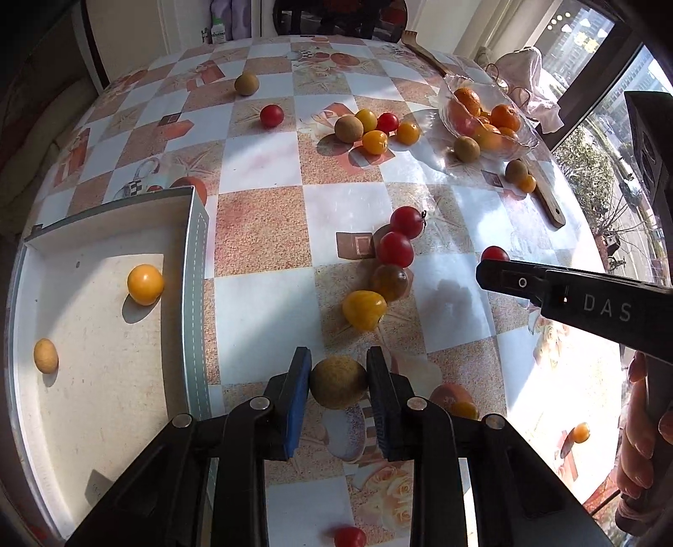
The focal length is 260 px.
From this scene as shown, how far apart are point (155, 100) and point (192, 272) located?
0.288 m

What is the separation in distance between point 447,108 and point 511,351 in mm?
237

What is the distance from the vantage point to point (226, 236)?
16.1 centimetres

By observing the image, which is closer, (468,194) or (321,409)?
(321,409)

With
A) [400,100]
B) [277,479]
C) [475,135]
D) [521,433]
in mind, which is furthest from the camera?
[400,100]

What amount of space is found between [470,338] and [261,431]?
0.150 m

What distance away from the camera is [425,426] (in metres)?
0.064

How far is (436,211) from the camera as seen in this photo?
0.631 feet

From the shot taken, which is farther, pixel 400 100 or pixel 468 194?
pixel 400 100

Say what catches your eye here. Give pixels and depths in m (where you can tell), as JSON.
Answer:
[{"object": "yellow tomato", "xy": [146, 284], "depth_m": 0.123}, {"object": "round tan-yellow fruit", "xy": [338, 381], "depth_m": 0.105}, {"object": "small tan fruit", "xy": [46, 355]}, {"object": "white tray", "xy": [191, 269], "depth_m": 0.125}]

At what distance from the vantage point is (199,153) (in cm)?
18.0

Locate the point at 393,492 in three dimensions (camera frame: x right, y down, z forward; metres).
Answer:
(0.035, 0.131, 0.125)

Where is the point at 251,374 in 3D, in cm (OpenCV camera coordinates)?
(-5.1, 5.0, 13.8)

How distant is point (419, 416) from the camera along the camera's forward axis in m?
0.070

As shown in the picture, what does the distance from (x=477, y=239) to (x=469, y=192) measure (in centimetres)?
5.1

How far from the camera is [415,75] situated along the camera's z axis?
0.274 m

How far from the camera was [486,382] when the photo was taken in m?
0.155

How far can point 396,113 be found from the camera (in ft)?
0.749
